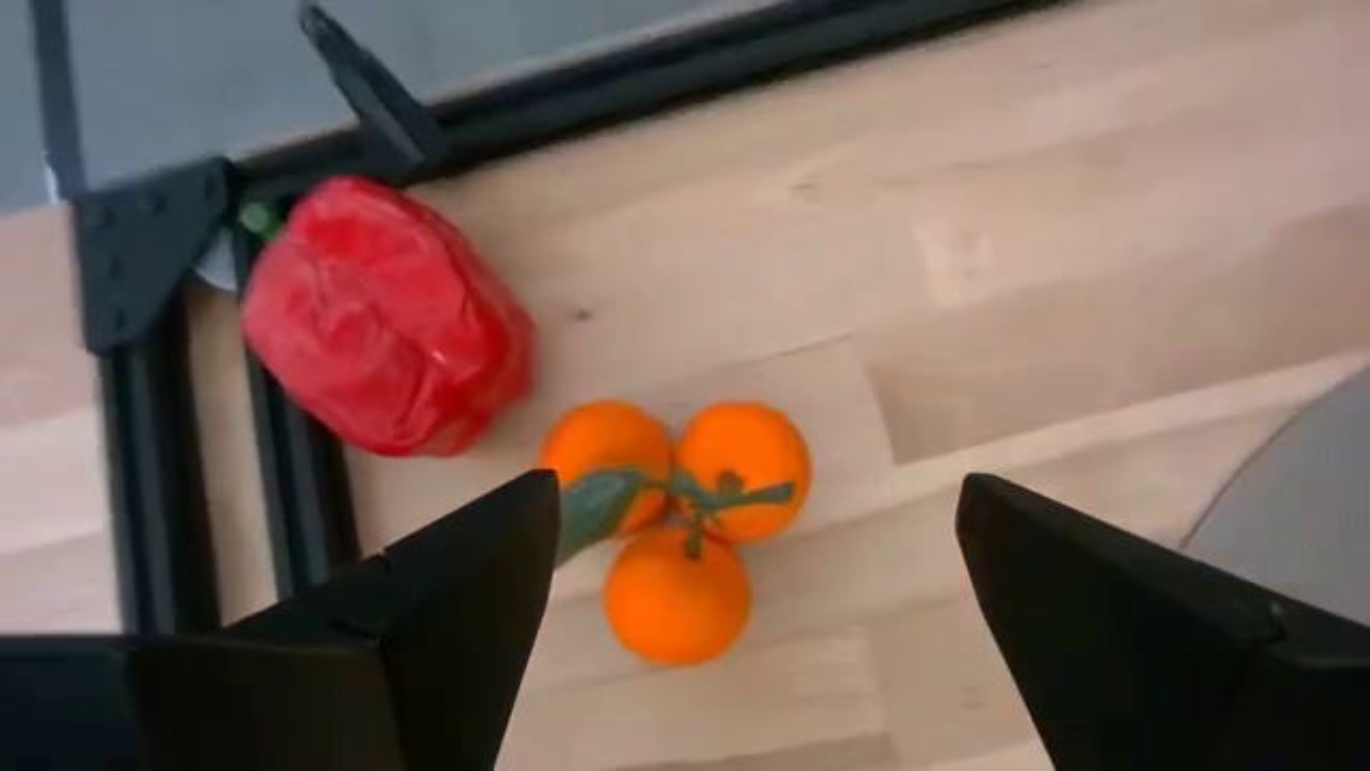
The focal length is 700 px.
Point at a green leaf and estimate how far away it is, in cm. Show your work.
Location: (596, 500)
Opposite edges: (576, 480), (609, 535)
Span in the image = √((609 − 576)² + (535 − 480)²) = 64 px
True span ≈ 2.0 cm
Distance = focal length × true span ÷ span in the image = 700 × 2.0 ÷ 64 = 21.9 cm
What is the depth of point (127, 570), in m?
0.243
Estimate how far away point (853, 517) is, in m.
0.246
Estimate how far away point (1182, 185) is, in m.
0.255
